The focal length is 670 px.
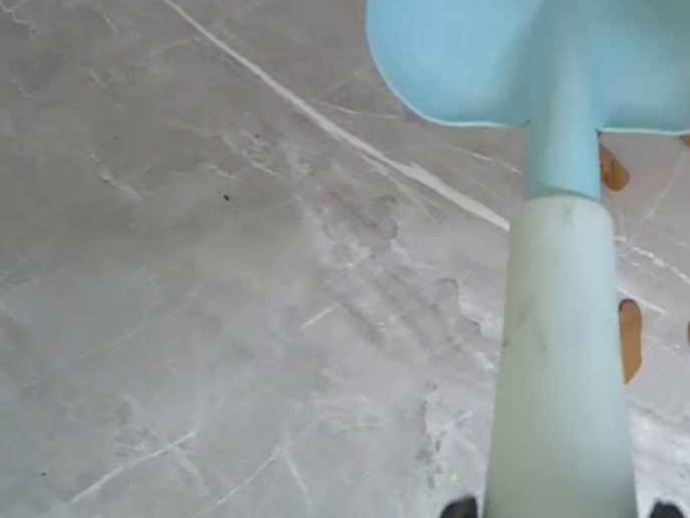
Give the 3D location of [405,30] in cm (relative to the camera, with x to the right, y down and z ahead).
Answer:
(1.1, -3.7, 11.7)

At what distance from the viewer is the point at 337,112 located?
0.291m

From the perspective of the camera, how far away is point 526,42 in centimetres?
11.4

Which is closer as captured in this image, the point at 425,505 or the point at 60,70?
the point at 425,505

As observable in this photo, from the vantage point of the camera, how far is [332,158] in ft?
0.956

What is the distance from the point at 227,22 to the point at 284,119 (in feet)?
0.152

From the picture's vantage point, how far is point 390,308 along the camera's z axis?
0.285 m

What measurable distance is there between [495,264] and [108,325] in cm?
15.2

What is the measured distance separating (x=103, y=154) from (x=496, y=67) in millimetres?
229

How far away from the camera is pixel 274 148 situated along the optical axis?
0.973 feet

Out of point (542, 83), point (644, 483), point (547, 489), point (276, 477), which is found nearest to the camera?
point (547, 489)

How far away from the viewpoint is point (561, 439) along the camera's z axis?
0.086 metres

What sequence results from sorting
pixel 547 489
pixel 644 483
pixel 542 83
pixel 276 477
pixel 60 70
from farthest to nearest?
pixel 60 70
pixel 276 477
pixel 644 483
pixel 542 83
pixel 547 489

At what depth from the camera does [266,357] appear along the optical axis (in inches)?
11.61

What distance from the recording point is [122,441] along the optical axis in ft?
1.004

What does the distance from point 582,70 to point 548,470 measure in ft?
0.199

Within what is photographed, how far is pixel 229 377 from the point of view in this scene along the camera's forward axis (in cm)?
29.8

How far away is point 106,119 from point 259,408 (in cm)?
12.6

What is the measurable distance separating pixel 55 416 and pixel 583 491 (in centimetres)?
26.6

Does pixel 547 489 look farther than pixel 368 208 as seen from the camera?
No

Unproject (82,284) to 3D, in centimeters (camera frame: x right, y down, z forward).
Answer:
(-9.5, 0.6, 31.1)

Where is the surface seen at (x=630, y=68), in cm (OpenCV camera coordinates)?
(5.0, -3.1, 10.9)
